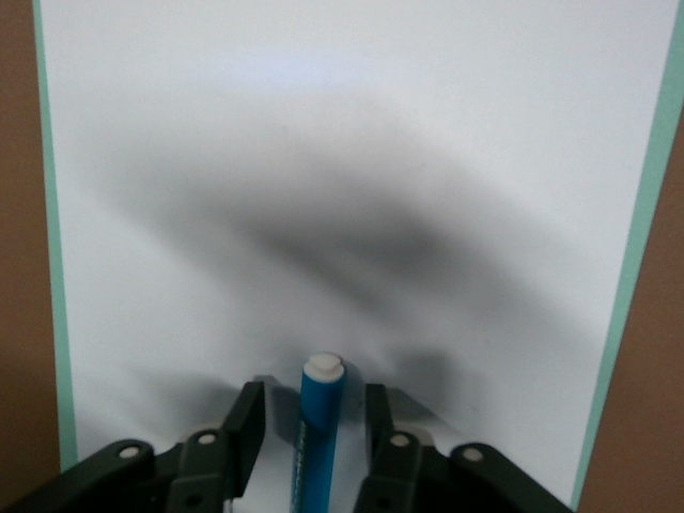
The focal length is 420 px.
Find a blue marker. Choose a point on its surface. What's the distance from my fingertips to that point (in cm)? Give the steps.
Where the fingertips would meet: at (317, 409), depth ≈ 16.4 cm
Blue marker: at (324, 369), depth ≈ 15.1 cm
Forward = object depth - fingertip depth = 15.1 - 16.4 = -1.3 cm
Right of the fingertips ≈ 0.3 cm
Down from the fingertips ≈ -1.9 cm
Straight-line distance = sqrt(forward^2 + right^2 + down^2) = sqrt((-1.3)^2 + 0.3^2 + (-1.9)^2) = 2.3 cm
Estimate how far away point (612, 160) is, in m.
0.141
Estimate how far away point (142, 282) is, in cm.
16.1
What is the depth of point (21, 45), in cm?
14.6
